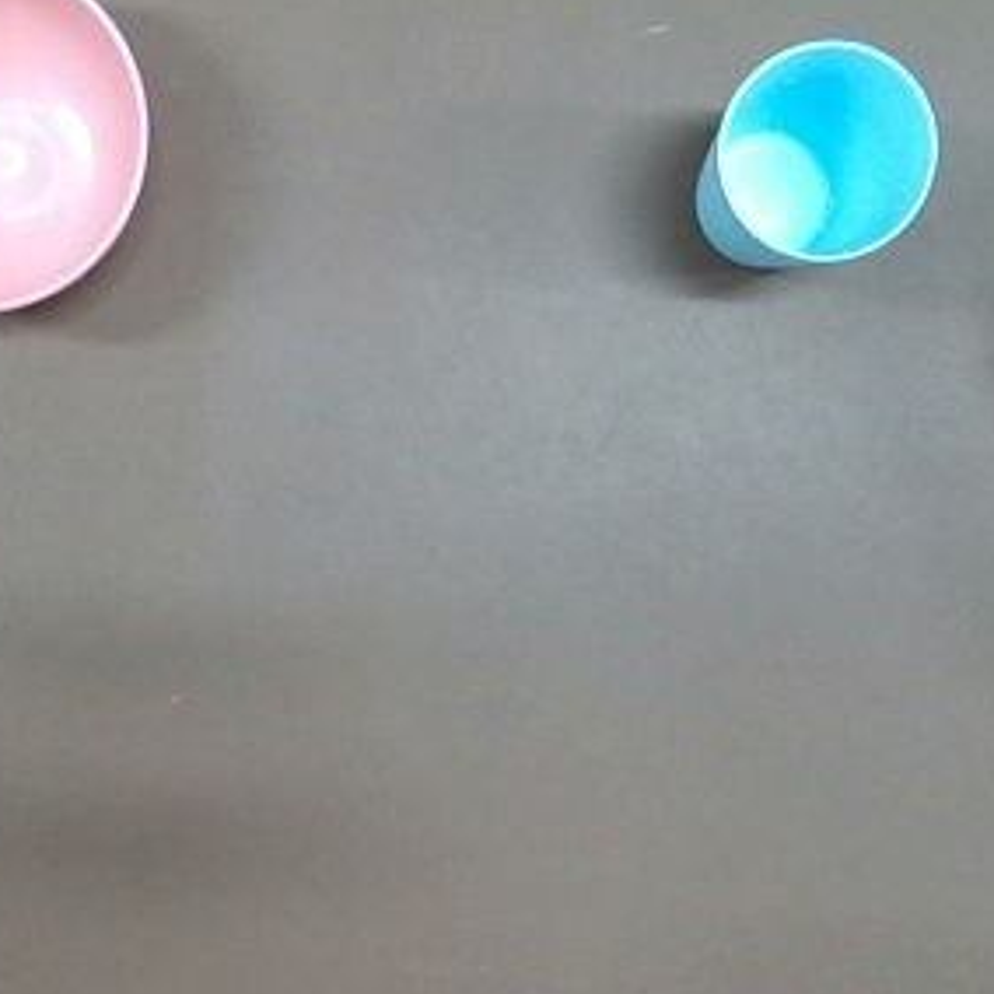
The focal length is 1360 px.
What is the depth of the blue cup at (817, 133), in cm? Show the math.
True span: about 8.6 cm
Edge pixels: (817, 43), (817, 264)
Apparent span = 264 - 43 = 221 px
Depth = focal length * true span / apparent span = 1360 * 8.6 / 221 = 52.9 cm
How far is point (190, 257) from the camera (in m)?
0.553
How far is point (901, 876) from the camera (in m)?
0.569
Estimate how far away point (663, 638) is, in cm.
56.2
